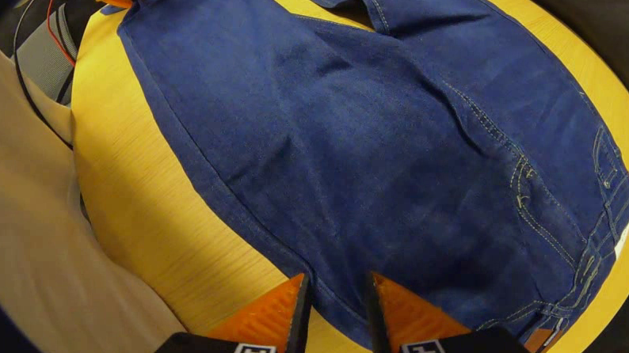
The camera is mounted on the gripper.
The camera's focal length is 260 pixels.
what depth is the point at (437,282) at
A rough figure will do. Around 5 inches
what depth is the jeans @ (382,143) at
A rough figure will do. Around 6 inches
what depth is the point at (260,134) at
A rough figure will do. Around 6 inches
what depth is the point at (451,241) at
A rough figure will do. Around 5 inches
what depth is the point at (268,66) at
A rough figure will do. Around 6 inches
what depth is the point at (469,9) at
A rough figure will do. Around 6 inches
